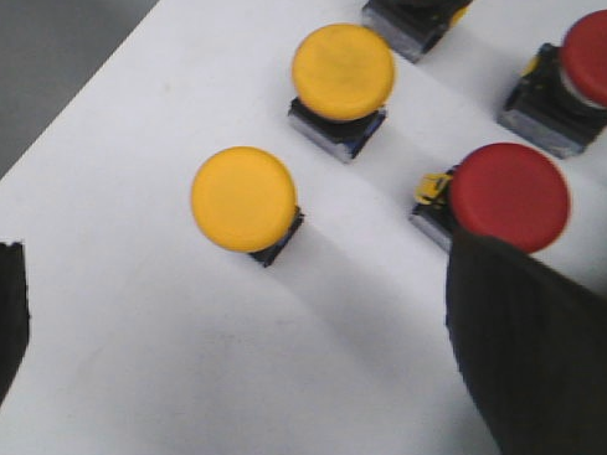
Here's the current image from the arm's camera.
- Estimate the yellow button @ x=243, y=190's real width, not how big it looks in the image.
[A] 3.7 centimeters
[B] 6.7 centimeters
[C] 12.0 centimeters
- A
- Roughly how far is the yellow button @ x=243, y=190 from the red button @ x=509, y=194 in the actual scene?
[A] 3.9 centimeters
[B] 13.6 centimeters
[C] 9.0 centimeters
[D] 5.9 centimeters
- C
